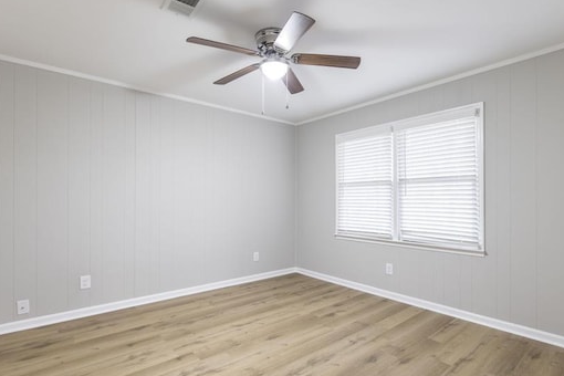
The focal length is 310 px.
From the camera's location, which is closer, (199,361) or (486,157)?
(199,361)

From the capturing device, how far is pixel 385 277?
3.80m

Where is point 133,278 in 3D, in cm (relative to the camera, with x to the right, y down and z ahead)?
(-168, 103, 359)

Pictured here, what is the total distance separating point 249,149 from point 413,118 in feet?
7.44

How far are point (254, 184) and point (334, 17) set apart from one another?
9.26ft

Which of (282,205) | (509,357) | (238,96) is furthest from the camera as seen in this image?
(282,205)

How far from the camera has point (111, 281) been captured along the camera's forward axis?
3451 millimetres

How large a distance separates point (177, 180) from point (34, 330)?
1.98 m

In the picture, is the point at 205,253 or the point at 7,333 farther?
the point at 205,253

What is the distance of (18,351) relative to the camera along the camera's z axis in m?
2.54

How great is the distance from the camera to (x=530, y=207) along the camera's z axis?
2660 mm

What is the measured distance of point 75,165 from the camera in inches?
129

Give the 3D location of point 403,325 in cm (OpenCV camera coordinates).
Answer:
(116, 132, 292)

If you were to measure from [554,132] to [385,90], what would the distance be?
1.67m

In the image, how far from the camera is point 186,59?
292 centimetres

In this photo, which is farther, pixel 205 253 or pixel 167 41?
pixel 205 253

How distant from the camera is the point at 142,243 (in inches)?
145

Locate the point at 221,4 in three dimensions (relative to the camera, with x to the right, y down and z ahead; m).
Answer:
(-0.39, -1.21, 2.12)

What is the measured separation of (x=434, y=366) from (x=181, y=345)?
1966 millimetres

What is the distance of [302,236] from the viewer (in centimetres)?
504

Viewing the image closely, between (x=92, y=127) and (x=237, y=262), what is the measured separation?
7.91 ft

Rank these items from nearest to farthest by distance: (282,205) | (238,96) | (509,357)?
(509,357)
(238,96)
(282,205)

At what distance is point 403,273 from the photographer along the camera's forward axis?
3.61 metres
